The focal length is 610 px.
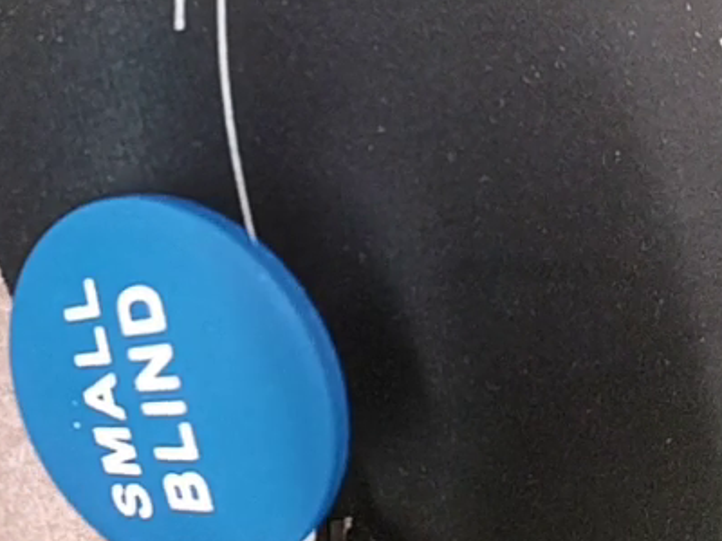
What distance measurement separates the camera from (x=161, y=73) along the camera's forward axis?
0.092 metres

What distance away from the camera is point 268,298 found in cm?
6.3

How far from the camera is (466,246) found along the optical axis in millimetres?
100

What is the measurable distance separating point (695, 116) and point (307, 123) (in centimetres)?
7.9

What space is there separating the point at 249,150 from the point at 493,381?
5.5 centimetres

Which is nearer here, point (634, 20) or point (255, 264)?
point (255, 264)

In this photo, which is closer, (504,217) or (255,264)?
(255,264)

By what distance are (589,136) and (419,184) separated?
0.035m

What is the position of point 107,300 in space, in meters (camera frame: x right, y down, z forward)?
(-0.030, 0.004, 0.068)

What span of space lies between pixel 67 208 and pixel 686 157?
11.4cm

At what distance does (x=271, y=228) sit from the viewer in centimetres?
9.3

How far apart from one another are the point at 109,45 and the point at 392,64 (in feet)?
0.157

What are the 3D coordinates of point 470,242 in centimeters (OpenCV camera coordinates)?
(1.8, -0.4, 10.0)

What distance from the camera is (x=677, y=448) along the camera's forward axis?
0.107 metres

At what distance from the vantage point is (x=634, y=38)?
0.108m

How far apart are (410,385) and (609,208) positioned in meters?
0.048

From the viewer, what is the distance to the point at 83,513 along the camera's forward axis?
0.075 metres

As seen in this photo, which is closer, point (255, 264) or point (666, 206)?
point (255, 264)

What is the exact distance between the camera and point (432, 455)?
0.320 ft

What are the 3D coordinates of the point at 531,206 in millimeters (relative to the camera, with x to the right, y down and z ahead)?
(29, -11, 102)

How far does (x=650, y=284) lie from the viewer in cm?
10.6
